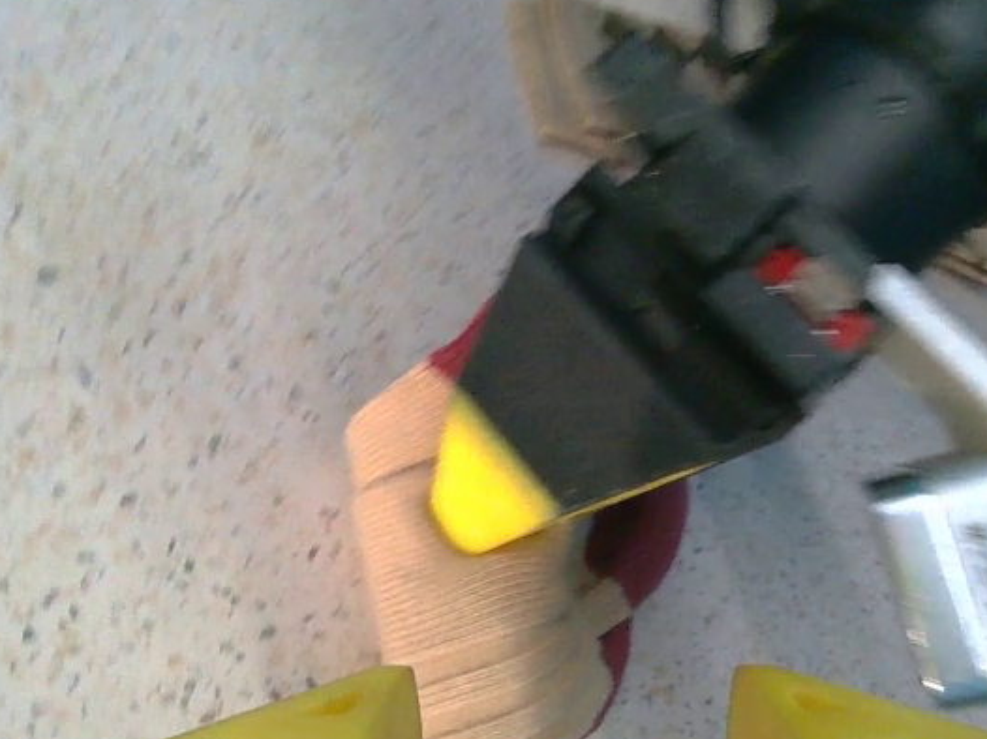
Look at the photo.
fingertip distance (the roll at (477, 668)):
2.7 inches
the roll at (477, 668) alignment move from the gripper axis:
0.8 inches to the left, 1.7 inches down
